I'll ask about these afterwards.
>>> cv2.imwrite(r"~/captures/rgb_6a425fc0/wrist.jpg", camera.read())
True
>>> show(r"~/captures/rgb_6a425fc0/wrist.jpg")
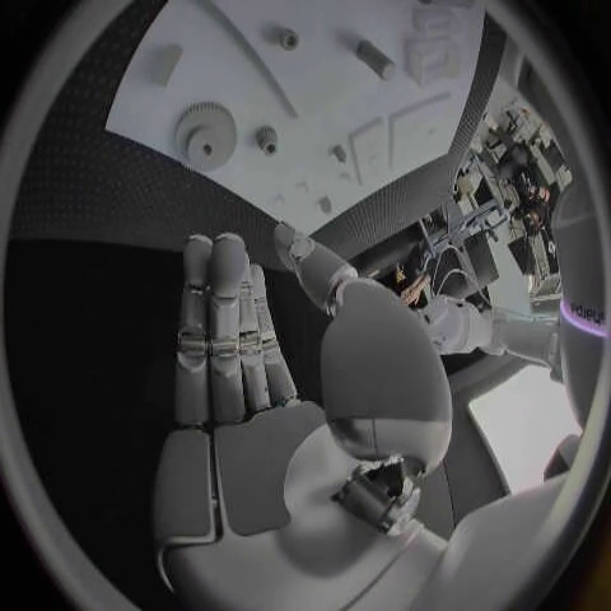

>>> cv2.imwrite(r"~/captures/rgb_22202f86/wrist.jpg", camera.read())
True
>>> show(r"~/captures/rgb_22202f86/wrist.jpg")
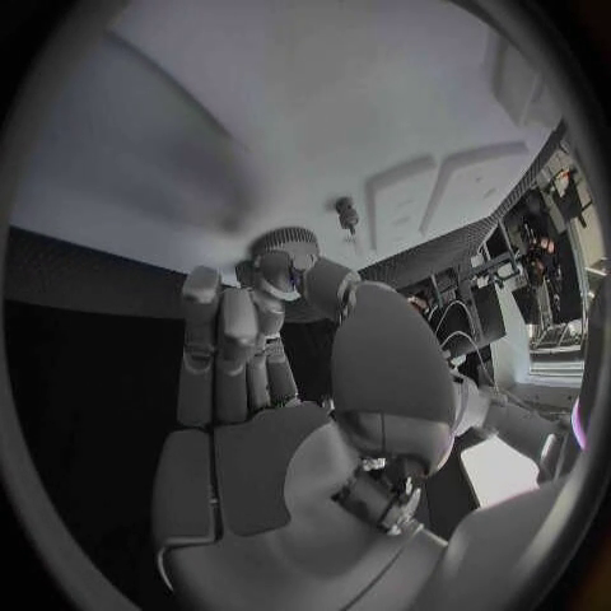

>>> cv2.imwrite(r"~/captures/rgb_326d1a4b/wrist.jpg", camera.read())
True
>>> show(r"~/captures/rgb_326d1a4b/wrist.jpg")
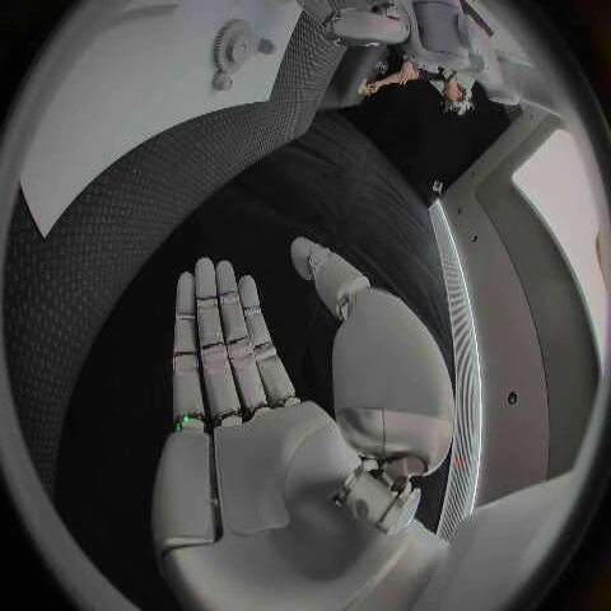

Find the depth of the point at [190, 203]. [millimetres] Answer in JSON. {"value_mm": 249}
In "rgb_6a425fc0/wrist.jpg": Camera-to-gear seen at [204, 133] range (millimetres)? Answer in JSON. {"value_mm": 118}
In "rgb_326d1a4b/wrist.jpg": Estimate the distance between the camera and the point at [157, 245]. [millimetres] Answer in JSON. {"value_mm": 217}
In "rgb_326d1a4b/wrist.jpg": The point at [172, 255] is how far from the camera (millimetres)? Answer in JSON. {"value_mm": 240}
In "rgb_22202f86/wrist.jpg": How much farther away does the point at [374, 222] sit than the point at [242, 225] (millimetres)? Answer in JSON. {"value_mm": 25}
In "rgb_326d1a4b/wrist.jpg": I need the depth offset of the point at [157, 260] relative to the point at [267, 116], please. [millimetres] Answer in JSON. {"value_mm": -79}
